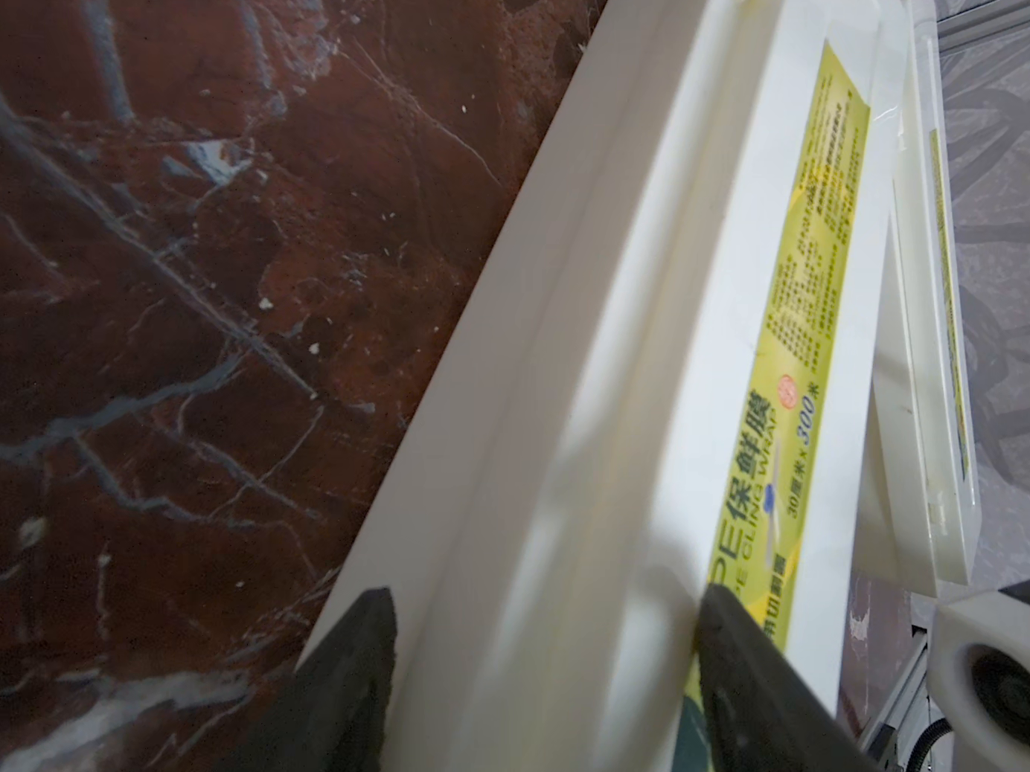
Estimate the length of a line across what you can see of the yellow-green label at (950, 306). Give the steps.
True size: about 21.1 cm
Endpoints: (932, 130), (968, 473)
Size in the image = sqrt((968 - 932)^2 + (473 - 130)^2) = 345 px
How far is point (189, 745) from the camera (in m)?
0.110
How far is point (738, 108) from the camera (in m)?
0.121
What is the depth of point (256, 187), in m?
0.121
